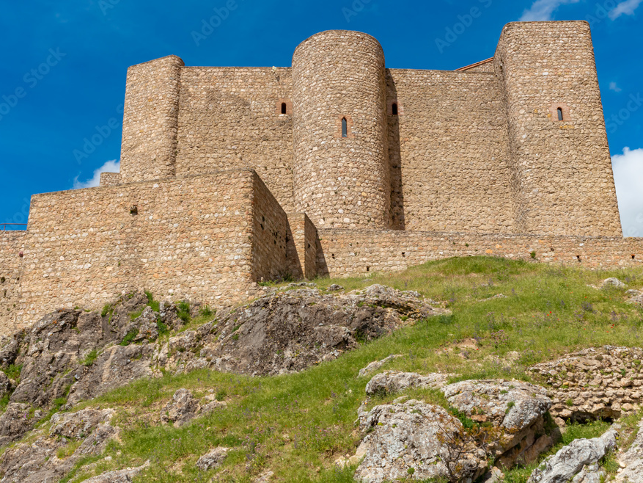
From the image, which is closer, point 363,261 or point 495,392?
point 495,392

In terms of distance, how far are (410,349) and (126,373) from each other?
7.82 meters

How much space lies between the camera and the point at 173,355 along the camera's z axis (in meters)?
16.4

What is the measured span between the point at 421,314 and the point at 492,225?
1299 centimetres

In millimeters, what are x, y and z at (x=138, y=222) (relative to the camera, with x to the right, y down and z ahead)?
(-5786, -590, 19336)

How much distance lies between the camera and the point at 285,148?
93.8 ft

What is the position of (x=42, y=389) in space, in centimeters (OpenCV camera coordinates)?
(-770, 408, 1687)

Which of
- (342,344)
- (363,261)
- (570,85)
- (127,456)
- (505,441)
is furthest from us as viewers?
(570,85)

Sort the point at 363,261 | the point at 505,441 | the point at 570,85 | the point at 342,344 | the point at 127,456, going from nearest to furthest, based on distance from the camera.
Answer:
the point at 505,441, the point at 127,456, the point at 342,344, the point at 363,261, the point at 570,85

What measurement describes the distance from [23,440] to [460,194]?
20205 millimetres

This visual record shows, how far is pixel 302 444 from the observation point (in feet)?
35.3

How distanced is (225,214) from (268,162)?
1020 centimetres

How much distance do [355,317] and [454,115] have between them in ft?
54.7

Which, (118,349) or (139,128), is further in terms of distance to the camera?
(139,128)

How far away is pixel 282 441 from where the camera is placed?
36.3ft

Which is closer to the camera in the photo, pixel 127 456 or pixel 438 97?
pixel 127 456

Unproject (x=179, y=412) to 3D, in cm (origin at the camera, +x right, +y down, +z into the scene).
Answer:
(-314, 378, 1356)

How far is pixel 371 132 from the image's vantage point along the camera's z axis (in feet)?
86.3

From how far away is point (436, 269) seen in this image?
2066cm

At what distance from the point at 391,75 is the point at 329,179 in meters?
7.91

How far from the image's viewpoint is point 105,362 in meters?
16.8

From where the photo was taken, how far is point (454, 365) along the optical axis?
1210cm

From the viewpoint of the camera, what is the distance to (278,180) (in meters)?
28.1
